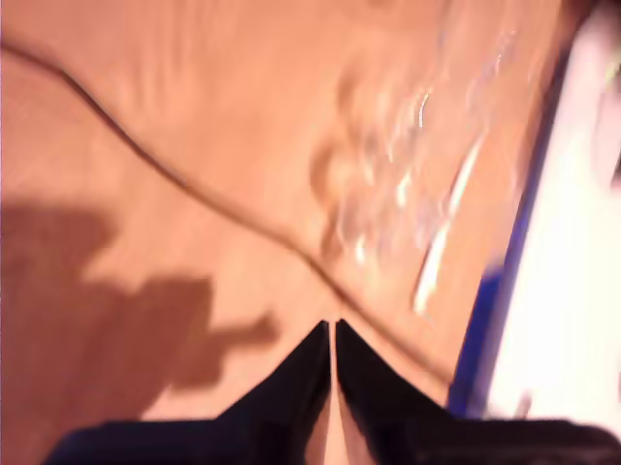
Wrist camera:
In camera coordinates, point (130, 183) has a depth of 10.5 inches.
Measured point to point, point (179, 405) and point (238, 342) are 1.8 inches apart.
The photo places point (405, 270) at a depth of 12.2 inches.
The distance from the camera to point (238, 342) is 10.4 inches.
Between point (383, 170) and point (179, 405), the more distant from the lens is point (383, 170).
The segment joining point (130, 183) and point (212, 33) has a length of 4.8 inches.
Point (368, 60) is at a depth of 13.3 inches.
